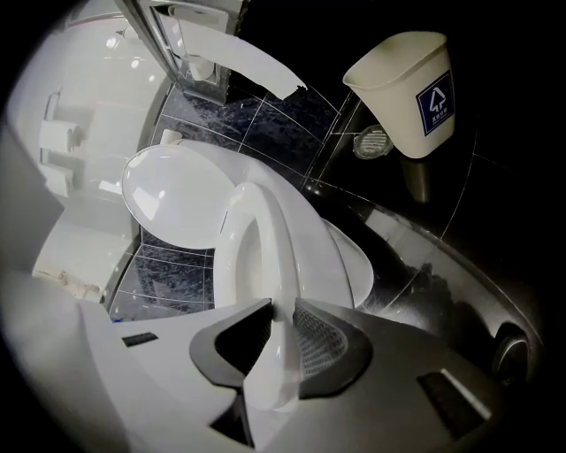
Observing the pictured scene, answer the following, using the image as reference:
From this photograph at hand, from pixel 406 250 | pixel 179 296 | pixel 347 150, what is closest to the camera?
pixel 406 250

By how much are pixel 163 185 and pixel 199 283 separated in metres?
0.51

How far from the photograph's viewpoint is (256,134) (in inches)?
21.93

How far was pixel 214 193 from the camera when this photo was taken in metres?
0.39

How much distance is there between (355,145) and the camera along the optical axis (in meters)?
0.54

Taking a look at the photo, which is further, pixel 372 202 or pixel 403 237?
pixel 372 202

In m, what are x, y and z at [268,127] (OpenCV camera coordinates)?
(-0.077, -0.508, 0.561)

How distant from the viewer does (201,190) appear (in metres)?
0.38

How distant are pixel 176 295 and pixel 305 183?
92.2cm

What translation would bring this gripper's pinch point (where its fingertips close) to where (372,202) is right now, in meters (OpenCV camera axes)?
(0.348, -0.162, 0.345)

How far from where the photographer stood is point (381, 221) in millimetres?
418

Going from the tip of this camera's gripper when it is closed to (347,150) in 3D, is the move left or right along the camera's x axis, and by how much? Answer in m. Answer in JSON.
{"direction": "right", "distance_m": 0.322}

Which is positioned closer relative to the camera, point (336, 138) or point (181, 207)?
point (181, 207)

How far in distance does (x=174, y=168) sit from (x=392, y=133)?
694 mm

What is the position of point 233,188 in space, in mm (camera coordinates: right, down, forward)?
(-154, -131, 385)

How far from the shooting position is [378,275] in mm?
397

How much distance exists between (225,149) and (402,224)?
27.10 inches

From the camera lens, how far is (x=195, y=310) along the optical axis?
0.48 m

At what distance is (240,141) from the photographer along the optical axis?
0.55 meters

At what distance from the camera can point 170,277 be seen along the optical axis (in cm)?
53.5

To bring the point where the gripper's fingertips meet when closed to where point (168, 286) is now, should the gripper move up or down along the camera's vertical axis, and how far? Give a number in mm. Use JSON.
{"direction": "down", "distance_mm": 214}

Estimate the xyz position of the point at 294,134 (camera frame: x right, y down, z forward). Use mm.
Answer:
(58, -514, 625)

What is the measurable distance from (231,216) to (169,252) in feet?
2.06

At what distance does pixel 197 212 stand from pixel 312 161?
0.68 m

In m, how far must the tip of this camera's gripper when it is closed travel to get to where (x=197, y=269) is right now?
0.77

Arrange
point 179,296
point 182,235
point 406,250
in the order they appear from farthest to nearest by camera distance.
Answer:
point 179,296 → point 182,235 → point 406,250

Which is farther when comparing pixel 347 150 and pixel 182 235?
pixel 347 150
